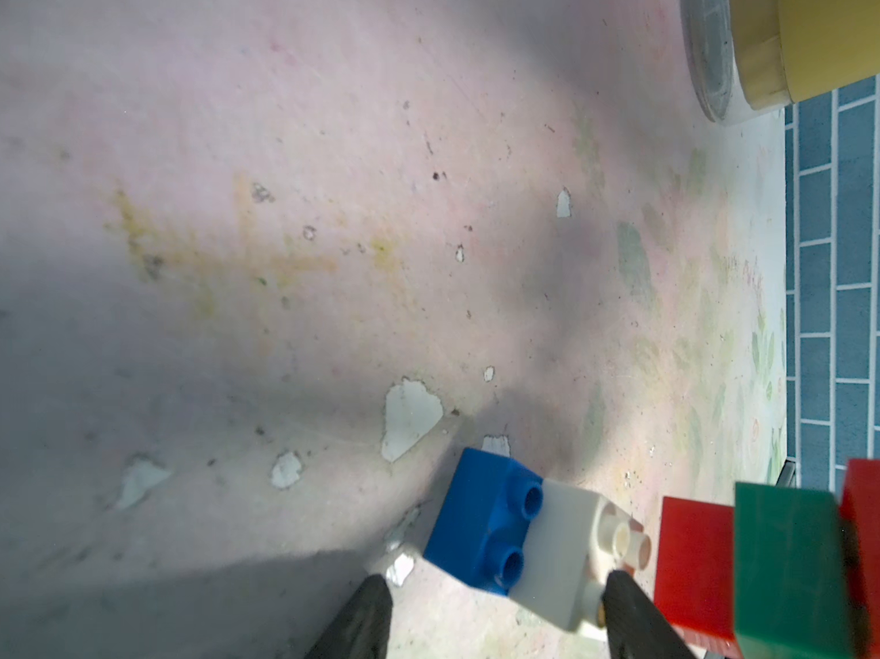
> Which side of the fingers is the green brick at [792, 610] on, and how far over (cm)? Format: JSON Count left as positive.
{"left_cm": -7}
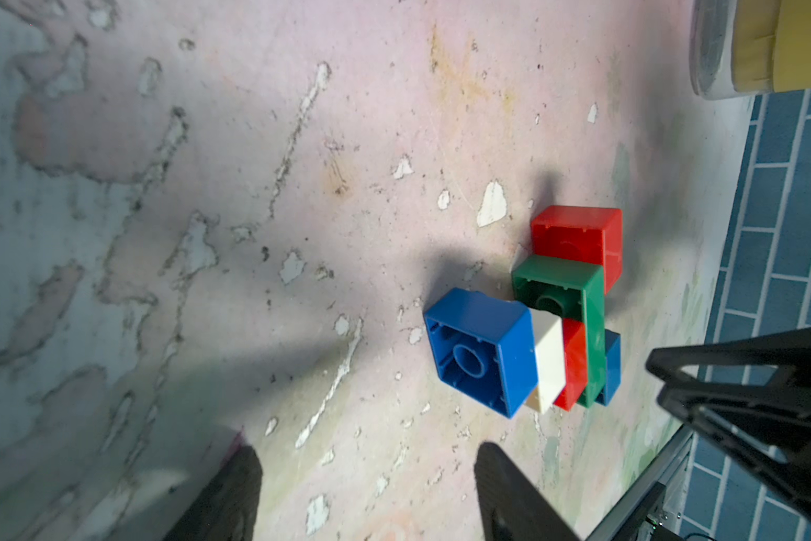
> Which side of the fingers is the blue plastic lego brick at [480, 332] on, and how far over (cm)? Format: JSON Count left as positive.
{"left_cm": -4}
